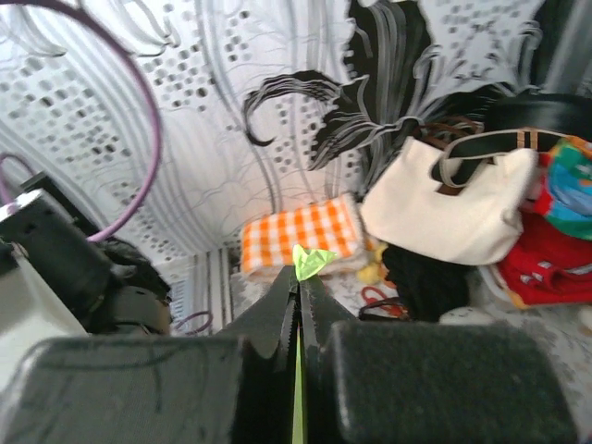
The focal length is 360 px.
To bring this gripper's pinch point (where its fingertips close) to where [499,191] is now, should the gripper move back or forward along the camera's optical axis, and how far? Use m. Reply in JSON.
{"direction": "forward", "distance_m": 0.411}

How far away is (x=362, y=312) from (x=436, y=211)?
232 millimetres

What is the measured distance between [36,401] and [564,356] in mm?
737

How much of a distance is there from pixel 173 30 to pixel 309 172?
36.1cm

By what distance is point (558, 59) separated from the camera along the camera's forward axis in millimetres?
661

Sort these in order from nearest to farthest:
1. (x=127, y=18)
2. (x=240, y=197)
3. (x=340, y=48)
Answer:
(x=127, y=18) < (x=340, y=48) < (x=240, y=197)

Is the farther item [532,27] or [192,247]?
[192,247]

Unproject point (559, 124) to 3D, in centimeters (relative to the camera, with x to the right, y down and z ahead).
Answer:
(41.2, -16.2, 55.9)

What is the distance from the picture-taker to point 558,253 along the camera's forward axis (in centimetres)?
55.5

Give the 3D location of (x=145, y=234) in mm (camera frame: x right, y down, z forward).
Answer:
(-336, 16, 794)

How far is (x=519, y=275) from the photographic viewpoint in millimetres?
552

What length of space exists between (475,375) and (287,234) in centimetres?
72.3

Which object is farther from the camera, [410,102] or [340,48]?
[410,102]

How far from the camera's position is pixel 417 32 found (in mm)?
579

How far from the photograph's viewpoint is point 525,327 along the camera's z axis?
0.616 meters

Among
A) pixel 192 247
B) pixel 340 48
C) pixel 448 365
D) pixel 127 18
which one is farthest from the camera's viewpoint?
pixel 192 247

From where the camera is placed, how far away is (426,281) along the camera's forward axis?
62.4cm

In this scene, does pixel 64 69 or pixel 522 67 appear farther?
pixel 522 67

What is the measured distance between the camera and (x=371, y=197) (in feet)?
2.442

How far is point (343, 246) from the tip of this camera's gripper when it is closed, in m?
0.563

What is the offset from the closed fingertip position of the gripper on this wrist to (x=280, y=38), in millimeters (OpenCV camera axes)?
(-26, -307, 397)

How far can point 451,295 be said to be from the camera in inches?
24.59

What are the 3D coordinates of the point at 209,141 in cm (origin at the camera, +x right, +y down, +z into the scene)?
(-16.1, -15.6, 65.7)

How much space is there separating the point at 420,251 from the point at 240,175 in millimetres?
375

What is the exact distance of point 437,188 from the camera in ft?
2.204

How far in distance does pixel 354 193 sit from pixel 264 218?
8.42 inches

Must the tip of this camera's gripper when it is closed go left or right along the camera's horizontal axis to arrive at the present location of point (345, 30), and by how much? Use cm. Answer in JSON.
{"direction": "right", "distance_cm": 7.5}
